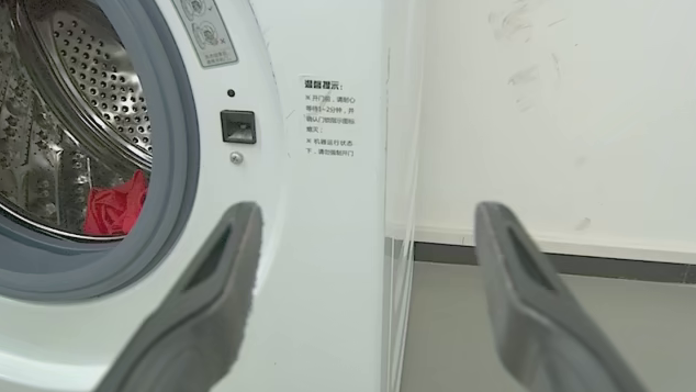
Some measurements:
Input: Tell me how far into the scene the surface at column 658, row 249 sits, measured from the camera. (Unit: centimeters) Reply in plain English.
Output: From where the picture was taken, the surface at column 658, row 249 is about 95.6 cm away.
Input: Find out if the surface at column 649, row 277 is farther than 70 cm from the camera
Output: Yes
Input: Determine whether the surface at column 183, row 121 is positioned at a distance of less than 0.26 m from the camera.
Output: No
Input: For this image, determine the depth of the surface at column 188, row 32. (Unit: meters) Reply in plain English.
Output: In this image, the depth of the surface at column 188, row 32 is roughly 0.337 m.
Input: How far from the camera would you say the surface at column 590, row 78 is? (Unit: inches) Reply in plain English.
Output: The surface at column 590, row 78 has a depth from the camera of 33.9 in.
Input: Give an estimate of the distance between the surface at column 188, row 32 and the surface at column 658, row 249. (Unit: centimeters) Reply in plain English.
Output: distance from the surface at column 188, row 32 to the surface at column 658, row 249 is roughly 92.3 cm
